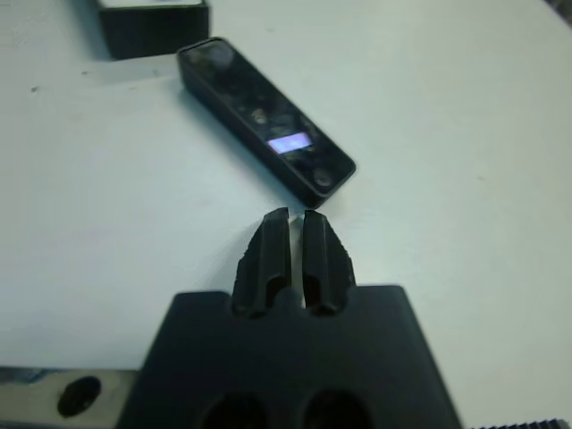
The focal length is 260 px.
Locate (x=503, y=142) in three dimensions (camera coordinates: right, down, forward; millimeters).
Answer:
(144, -60, 182)

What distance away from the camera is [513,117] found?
0.198 metres

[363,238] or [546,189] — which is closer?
[363,238]

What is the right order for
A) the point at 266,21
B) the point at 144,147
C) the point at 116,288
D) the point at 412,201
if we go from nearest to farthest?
the point at 116,288, the point at 144,147, the point at 412,201, the point at 266,21

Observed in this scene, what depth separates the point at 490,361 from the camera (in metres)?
0.115

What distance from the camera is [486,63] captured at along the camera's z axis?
22.0 cm

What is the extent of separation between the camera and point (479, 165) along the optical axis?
16.4 centimetres

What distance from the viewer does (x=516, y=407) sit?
110 mm

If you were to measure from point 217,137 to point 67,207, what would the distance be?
0.064 metres

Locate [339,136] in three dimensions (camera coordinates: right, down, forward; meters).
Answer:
(0.023, -0.049, 0.141)

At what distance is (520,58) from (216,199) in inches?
12.76

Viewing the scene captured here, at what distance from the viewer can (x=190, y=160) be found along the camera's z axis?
11.4 centimetres

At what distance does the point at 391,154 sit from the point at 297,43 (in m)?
0.089

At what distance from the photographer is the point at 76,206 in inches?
3.73

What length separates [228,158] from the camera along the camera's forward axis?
119mm

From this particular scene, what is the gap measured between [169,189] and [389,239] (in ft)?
0.322

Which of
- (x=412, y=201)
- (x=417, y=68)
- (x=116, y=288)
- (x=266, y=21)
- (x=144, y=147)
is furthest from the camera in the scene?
(x=417, y=68)

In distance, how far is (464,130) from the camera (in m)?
0.174

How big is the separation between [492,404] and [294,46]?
20.5 cm

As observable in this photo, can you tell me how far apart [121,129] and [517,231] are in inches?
8.27

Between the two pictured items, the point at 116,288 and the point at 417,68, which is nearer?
the point at 116,288

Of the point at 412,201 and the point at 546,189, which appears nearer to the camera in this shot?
the point at 412,201

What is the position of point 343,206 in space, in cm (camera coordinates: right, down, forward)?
(2.3, -1.1, 12.4)
